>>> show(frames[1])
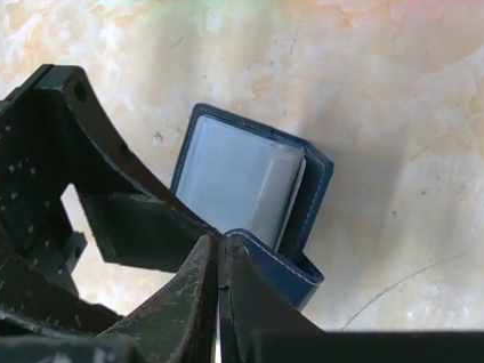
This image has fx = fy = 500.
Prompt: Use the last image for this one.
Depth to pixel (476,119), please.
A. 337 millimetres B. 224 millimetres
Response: B

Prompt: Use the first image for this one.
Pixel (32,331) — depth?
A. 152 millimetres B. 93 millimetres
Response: A

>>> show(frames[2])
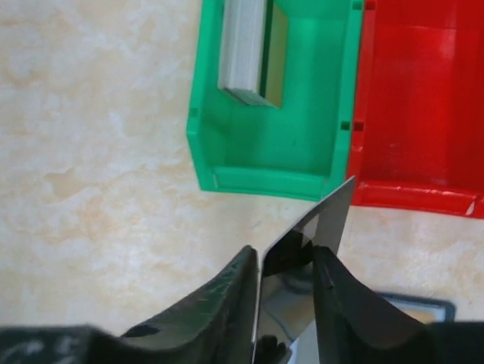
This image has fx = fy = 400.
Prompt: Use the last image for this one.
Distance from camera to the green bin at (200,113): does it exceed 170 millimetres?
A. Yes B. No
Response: A

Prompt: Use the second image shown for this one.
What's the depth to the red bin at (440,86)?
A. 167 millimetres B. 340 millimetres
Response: B

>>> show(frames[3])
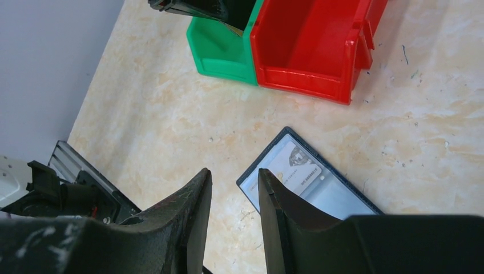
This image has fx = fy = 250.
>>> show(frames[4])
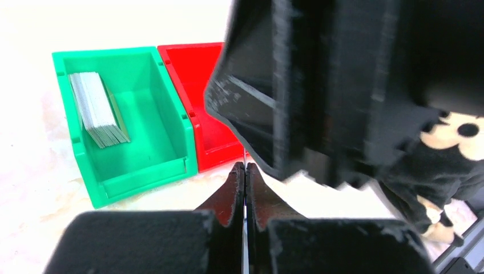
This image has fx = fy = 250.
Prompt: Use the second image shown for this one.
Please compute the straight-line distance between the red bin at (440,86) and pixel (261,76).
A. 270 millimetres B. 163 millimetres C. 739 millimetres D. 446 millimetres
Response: B

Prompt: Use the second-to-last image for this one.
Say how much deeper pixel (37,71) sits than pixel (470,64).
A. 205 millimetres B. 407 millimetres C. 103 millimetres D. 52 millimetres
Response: B

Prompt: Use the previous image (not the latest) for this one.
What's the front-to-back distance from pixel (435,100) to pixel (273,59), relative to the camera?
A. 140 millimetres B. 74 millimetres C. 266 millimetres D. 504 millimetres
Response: B

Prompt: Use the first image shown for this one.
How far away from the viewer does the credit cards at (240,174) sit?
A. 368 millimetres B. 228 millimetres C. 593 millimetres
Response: B

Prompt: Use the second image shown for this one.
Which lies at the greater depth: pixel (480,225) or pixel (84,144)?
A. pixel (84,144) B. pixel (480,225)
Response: A

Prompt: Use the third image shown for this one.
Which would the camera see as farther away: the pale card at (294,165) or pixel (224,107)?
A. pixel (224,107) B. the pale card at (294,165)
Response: A

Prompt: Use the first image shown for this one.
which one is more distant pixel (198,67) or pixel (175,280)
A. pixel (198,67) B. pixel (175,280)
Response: A

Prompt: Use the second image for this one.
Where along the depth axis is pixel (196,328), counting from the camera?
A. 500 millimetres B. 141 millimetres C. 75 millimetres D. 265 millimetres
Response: C

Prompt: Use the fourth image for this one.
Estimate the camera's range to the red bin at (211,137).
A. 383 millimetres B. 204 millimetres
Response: A

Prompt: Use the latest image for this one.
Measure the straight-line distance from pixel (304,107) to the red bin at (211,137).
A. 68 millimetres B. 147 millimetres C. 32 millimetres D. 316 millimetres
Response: D

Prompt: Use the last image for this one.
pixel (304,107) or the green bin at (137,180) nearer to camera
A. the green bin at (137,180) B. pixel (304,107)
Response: B

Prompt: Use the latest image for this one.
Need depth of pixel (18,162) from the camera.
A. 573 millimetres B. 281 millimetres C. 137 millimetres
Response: B

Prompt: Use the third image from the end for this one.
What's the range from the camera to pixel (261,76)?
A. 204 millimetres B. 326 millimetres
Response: B

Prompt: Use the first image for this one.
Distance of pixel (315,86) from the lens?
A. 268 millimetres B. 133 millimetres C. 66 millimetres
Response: A

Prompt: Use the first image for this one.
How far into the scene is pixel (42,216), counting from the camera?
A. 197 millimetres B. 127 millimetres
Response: A

